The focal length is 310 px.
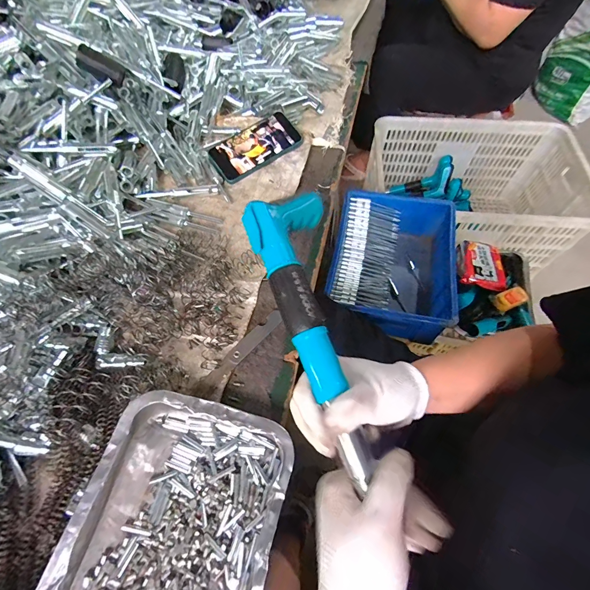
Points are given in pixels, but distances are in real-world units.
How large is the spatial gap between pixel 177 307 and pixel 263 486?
0.784 ft

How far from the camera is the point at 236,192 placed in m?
0.529

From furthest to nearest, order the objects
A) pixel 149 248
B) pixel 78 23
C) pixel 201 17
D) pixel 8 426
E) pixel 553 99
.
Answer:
1. pixel 553 99
2. pixel 201 17
3. pixel 78 23
4. pixel 149 248
5. pixel 8 426

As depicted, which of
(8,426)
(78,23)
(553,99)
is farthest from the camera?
(553,99)

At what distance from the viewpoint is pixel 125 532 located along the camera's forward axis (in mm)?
300

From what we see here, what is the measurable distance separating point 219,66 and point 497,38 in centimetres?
78.4

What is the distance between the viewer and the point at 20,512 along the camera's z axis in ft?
1.029

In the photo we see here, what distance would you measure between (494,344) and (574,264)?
1.045 meters

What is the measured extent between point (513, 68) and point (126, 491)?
4.521ft

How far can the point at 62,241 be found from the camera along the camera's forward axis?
42.1 cm

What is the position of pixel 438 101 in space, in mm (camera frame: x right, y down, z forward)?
(487, -658, 1061)

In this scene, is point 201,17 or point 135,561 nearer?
point 135,561

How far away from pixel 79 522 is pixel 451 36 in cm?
134.9

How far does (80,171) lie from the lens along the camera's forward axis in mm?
463

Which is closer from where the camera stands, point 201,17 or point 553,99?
point 201,17

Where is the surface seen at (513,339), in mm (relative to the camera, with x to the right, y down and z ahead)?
(236, 48, 337)

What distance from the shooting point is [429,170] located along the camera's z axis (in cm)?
117.9

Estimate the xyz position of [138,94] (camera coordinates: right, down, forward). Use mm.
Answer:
(-268, -344, 536)

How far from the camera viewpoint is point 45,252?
40.4 centimetres

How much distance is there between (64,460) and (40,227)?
291mm

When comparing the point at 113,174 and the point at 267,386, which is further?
the point at 113,174

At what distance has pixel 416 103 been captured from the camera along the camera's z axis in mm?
1060

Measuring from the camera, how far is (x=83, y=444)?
0.337 metres
